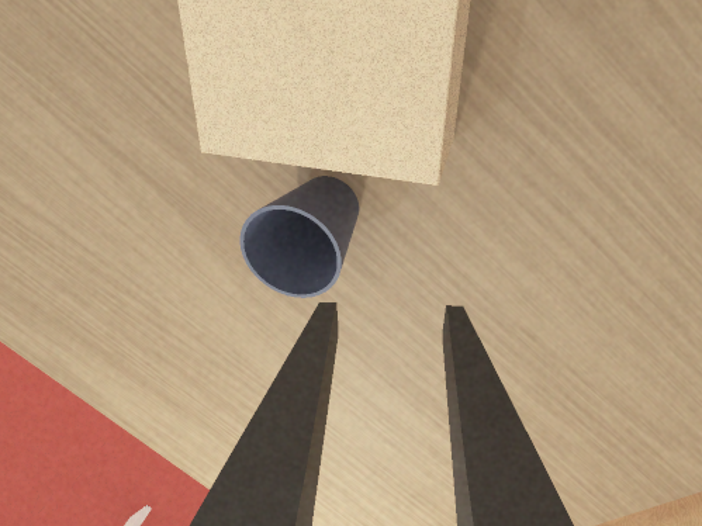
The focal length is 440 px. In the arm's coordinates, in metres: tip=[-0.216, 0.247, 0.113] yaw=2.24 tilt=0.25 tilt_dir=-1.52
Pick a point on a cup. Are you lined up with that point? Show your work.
Cup: pixel (298, 241)
Going straight down, the gripper lands at: (437, 183)
Error right in the image ≈ -0.118 m
Error up in the image ≈ -0.091 m
Image right, in the arm's axes = (cos(yaw), sin(yaw)) = (cos(2.24), sin(2.24)) = (-0.620, 0.784)
Image up, in the arm's axes = (-sin(yaw), cos(yaw)) = (-0.784, -0.620)
Move = error right × image right + error up × image up = -0.118 × (-0.620, 0.784) + (-0.091) × (-0.784, -0.620) = (0.145, -0.036) m
Goal = tip + move = (-0.216, 0.247) + (0.145, -0.036) = (-0.071, 0.211) m
Length of the move = √(0.145² + (-0.036)²) = 0.149 m
Lined up (within 0.02 m)? 0.149 ≥ 0.02, so no
